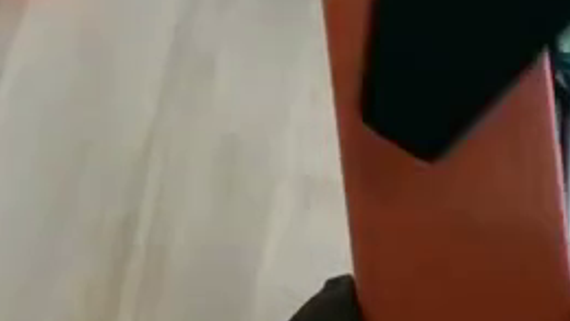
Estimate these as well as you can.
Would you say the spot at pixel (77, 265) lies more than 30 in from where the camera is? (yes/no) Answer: No
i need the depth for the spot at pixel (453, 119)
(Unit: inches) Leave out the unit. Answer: 3.8
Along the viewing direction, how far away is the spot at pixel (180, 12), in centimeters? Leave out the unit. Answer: 37.3
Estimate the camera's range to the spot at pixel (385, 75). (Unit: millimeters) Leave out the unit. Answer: 95
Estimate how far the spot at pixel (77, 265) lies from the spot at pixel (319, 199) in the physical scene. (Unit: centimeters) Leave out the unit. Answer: 12.9
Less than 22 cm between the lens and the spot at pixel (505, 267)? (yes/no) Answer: Yes
